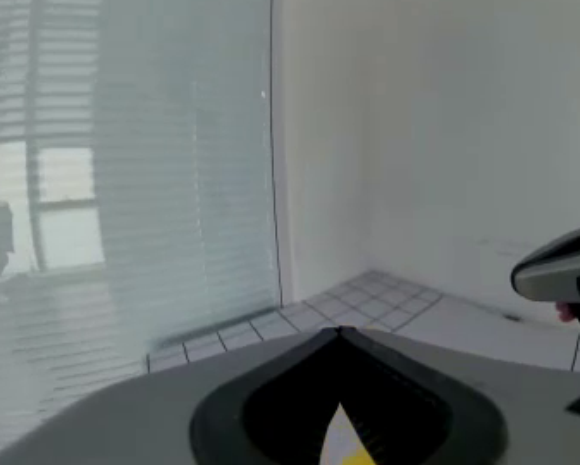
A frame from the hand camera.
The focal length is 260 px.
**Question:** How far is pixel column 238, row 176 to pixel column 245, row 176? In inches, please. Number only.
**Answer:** 0.6

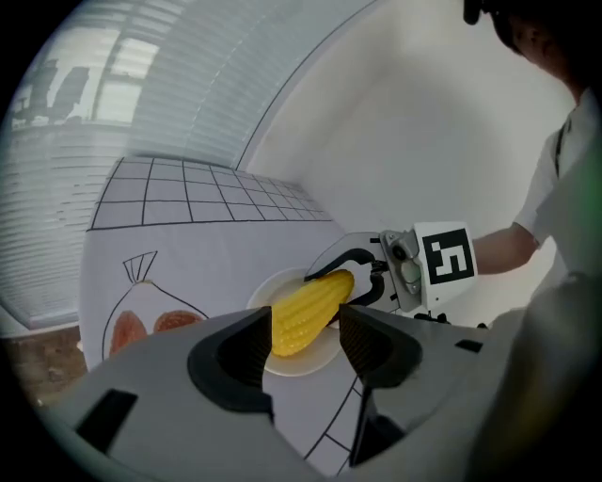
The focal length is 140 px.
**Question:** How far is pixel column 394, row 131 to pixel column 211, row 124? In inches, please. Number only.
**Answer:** 22.5

